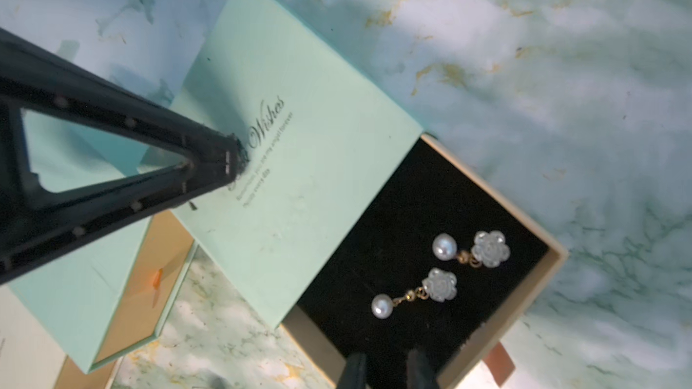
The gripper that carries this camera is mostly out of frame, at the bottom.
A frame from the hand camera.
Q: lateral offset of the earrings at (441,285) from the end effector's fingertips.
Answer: 2.2 centimeters to the right to line up with the earrings at (441,285).
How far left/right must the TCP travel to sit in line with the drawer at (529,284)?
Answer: About 4.7 centimeters to the right, I think.
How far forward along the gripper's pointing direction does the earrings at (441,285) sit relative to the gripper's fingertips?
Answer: Looks like 2.6 centimeters.
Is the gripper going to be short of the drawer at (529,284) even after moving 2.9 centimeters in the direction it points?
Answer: No
